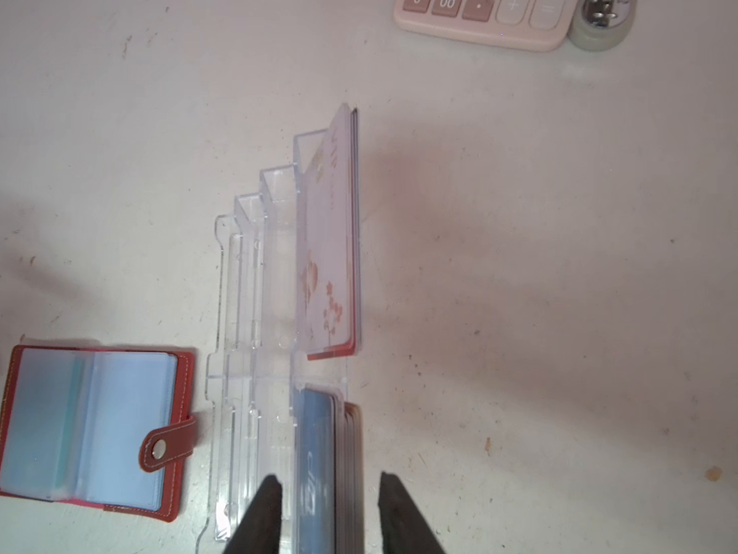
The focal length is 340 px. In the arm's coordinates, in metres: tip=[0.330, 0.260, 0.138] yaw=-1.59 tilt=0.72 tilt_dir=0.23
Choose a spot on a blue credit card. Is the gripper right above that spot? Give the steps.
Blue credit card: pixel (313, 524)
Spot straight below the gripper: (327, 486)
Error right in the picture: about -0.005 m
Error up in the picture: about -0.011 m
Picture right, in the arm's axes = (cos(yaw), sin(yaw)) = (cos(-1.59), sin(-1.59)) = (-0.019, -1.000)
Picture up, in the arm's axes = (-sin(yaw), cos(yaw)) = (1.000, -0.019)
Move = error right * picture right + error up * picture up = -0.005 * (-0.019, -1.000) + (-0.011) * (1.000, -0.019) = (-0.011, 0.005) m
Target = tip + move = (0.330, 0.260) + (-0.011, 0.005) = (0.319, 0.265) m
Distance to move = sqrt((-0.011)^2 + 0.005^2) = 0.012 m
Lined up (within 0.02 m)? 0.012 < 0.02, so yes
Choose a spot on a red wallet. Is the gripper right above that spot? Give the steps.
Red wallet: pixel (98, 431)
Spot straight below the gripper: (327, 486)
Error right in the picture: about -0.187 m
Error up in the picture: about -0.003 m
Picture right, in the arm's axes = (cos(yaw), sin(yaw)) = (cos(-1.59), sin(-1.59)) = (-0.019, -1.000)
Picture up, in the arm's axes = (-sin(yaw), cos(yaw)) = (1.000, -0.019)
Move = error right * picture right + error up * picture up = -0.187 * (-0.019, -1.000) + (-0.003) * (1.000, -0.019) = (0.001, 0.187) m
Target = tip + move = (0.330, 0.260) + (0.001, 0.187) = (0.331, 0.447) m
Distance to move = sqrt(0.001^2 + 0.187^2) = 0.187 m
Lined up (within 0.02 m)? 0.187 >= 0.02, so no
